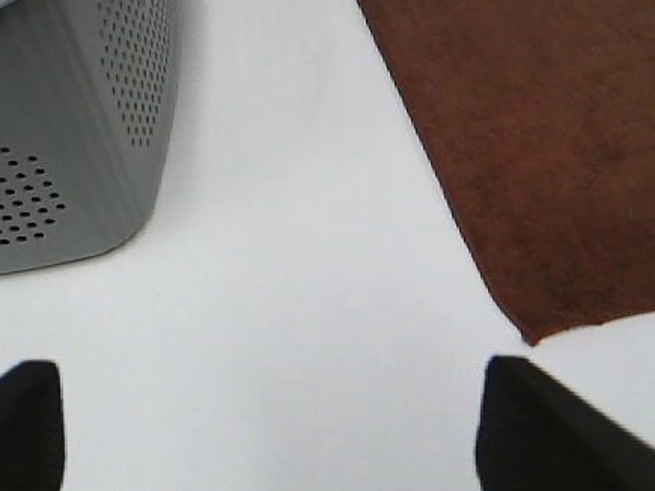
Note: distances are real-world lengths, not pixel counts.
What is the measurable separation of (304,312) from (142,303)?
0.099 meters

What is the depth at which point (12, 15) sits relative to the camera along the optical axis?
0.298 metres

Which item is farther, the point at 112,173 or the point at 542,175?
the point at 542,175

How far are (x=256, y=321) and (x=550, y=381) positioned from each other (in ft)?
1.074

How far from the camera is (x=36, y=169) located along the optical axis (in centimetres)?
38.0

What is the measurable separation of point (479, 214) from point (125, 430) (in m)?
0.241

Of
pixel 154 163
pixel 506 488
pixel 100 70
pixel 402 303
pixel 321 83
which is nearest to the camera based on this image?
pixel 506 488

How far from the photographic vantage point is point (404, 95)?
20.93 inches

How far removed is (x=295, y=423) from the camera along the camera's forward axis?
0.390m

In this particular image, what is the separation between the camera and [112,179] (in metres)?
0.414

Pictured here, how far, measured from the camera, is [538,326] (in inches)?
16.22

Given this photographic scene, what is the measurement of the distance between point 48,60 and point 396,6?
0.338 meters

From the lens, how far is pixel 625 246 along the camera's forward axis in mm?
439

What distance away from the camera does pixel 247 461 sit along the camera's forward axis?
14.96 inches

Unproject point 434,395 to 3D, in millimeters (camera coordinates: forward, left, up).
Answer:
(394, -55, -77)

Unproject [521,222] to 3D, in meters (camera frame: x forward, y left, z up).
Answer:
(0.455, -0.115, 0.014)

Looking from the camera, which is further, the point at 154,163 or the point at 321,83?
the point at 321,83

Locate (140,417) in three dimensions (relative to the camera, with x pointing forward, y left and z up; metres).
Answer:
(0.399, 0.101, -0.093)

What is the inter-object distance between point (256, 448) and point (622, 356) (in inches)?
7.61

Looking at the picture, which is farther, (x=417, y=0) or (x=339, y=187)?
(x=417, y=0)

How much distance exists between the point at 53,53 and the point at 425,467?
264 mm

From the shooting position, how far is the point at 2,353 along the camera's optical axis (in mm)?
431

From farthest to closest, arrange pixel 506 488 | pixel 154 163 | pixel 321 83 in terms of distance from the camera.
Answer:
pixel 321 83 → pixel 154 163 → pixel 506 488
